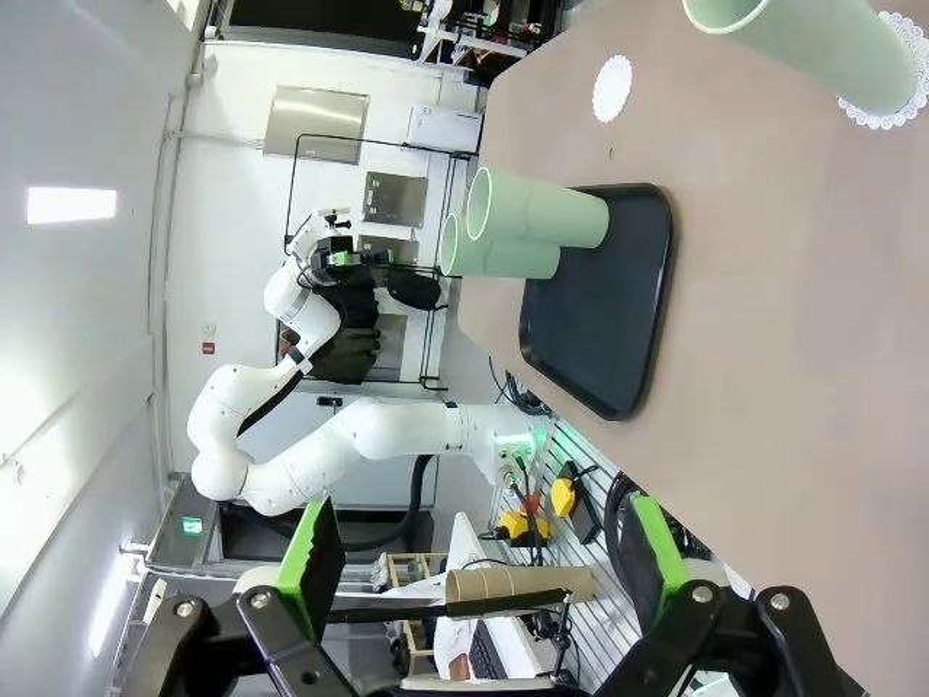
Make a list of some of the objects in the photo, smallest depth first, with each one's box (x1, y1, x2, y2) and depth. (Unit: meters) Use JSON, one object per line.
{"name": "light green cup", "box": [467, 167, 608, 248], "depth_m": 0.559}
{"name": "white paper doily", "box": [592, 55, 633, 123], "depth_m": 0.603}
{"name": "black tray", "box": [520, 184, 674, 420], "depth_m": 0.642}
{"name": "light green cup", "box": [440, 213, 560, 279], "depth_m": 0.684}
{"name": "cardboard tube", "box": [446, 566, 594, 603], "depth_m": 0.792}
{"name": "laptop", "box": [447, 513, 557, 680], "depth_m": 0.951}
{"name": "green exit sign", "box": [181, 517, 203, 536], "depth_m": 4.362}
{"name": "metal clothes rack", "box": [285, 132, 478, 392], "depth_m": 4.679}

